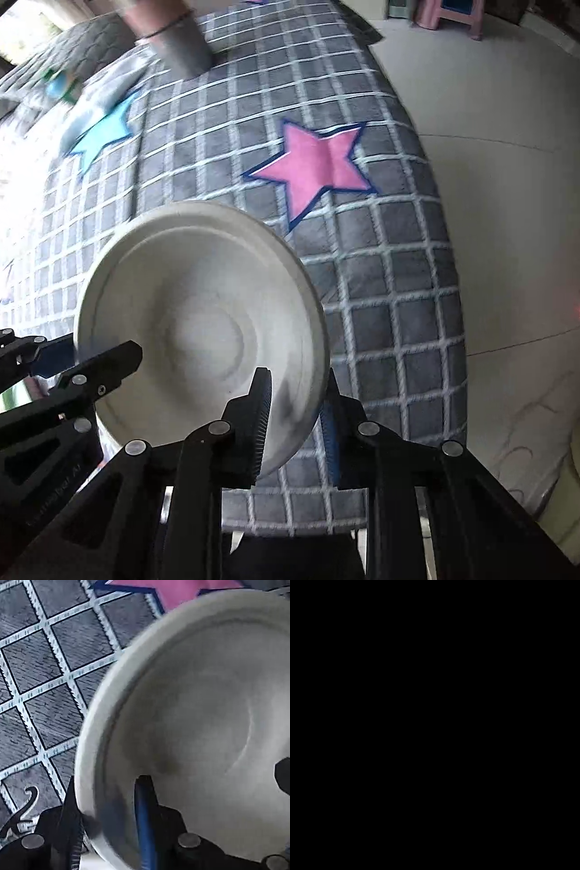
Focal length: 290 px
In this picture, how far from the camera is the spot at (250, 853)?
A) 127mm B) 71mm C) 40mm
A
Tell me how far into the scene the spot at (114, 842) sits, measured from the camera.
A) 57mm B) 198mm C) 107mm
C
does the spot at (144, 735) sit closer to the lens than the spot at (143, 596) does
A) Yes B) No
A
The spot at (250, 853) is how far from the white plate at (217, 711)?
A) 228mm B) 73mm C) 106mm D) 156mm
B
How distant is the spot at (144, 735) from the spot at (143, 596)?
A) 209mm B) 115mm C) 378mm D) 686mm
B
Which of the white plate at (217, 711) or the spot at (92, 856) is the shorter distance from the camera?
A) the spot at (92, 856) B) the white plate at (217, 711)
B
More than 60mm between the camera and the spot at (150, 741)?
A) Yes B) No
A
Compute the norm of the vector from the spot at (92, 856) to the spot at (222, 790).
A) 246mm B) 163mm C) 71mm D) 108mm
D
